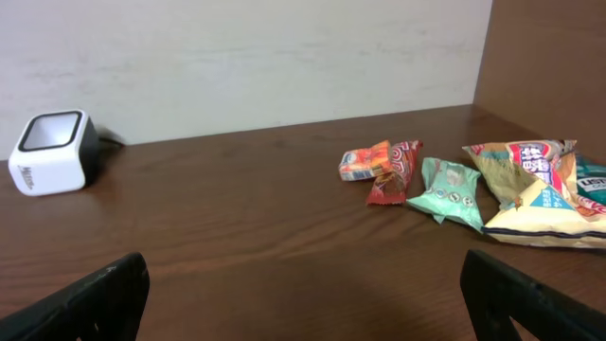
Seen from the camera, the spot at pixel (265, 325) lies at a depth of 25.9 cm.
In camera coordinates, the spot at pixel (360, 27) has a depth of 56.1 cm.
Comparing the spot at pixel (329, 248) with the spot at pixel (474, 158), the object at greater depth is the spot at pixel (474, 158).
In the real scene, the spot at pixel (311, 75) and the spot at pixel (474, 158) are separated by 31.4 cm, point to point.
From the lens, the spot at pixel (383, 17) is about 56.3 cm away.
